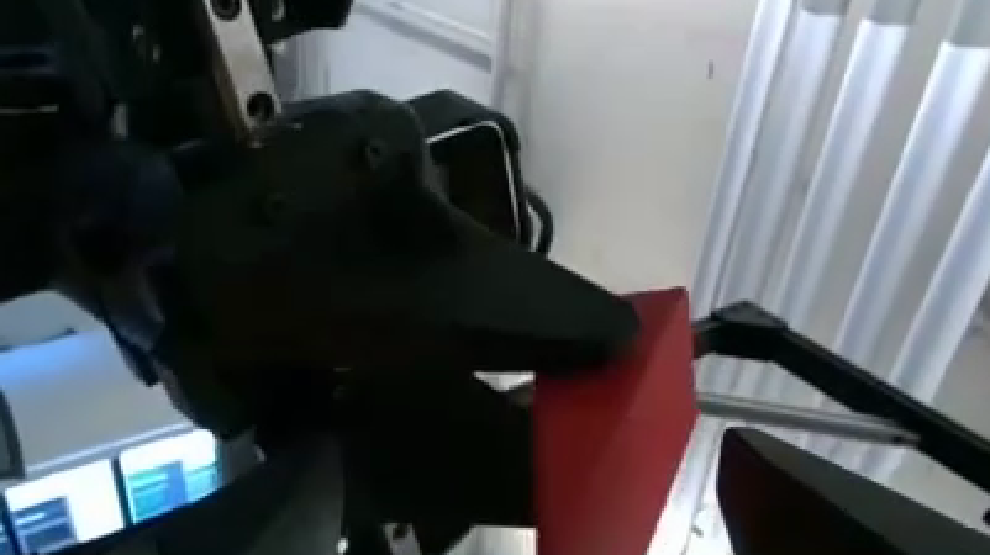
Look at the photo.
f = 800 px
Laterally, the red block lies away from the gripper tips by 0.013 metres to the right.
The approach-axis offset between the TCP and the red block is 0.010 metres.
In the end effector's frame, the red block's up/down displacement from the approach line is 0.004 metres up.
